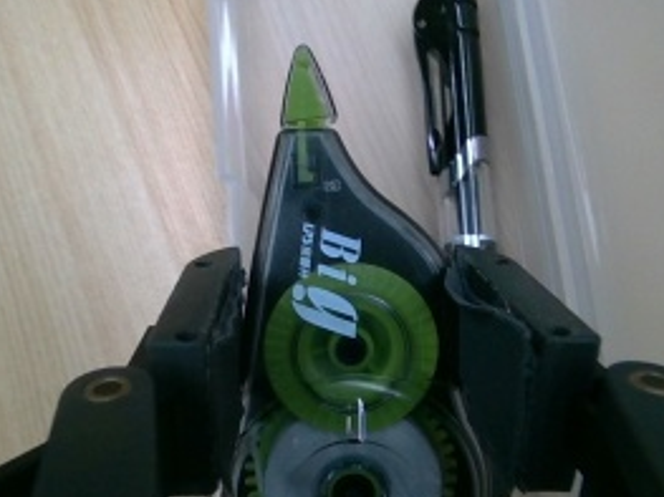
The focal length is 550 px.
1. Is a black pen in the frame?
yep
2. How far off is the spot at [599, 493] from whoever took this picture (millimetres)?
67 mm
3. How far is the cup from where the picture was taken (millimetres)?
I can't spot any cup.
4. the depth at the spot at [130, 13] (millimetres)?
158 mm
